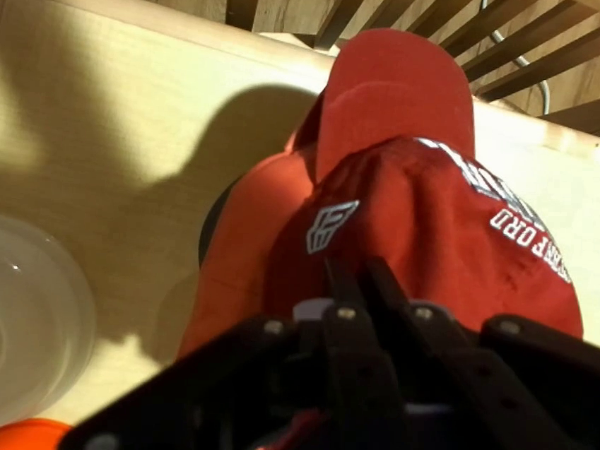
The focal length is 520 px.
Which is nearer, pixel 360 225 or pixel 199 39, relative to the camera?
pixel 360 225

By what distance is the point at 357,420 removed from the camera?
0.275ft

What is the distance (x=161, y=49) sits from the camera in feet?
1.480

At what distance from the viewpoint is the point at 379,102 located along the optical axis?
0.247 m

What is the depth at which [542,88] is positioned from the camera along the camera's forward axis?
1321mm

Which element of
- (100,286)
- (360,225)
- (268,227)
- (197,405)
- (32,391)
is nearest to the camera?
(197,405)

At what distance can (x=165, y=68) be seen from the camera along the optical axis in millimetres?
454

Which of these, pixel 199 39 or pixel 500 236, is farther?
pixel 199 39

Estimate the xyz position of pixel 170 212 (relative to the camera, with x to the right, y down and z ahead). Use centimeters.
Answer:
(-12.0, -1.1, 47.3)

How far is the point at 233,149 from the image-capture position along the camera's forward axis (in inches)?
18.66

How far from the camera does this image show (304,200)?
21.6cm

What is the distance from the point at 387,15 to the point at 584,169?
0.251m

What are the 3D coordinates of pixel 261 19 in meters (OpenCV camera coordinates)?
(-0.095, -0.492, 1.246)

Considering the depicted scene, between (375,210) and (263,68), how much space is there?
0.320 meters

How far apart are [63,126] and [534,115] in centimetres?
119.6

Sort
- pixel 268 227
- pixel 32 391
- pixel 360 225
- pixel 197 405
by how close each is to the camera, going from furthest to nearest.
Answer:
pixel 32 391 > pixel 268 227 > pixel 360 225 > pixel 197 405

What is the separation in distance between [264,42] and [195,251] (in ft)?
0.658

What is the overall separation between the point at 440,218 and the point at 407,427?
11.4cm

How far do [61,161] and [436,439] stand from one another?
446 mm

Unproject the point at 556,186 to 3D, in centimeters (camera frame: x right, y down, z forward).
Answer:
(24.6, -3.7, 52.3)

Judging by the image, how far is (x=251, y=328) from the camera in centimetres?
11.8

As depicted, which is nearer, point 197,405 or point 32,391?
point 197,405

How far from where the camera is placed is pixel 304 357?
0.121 meters
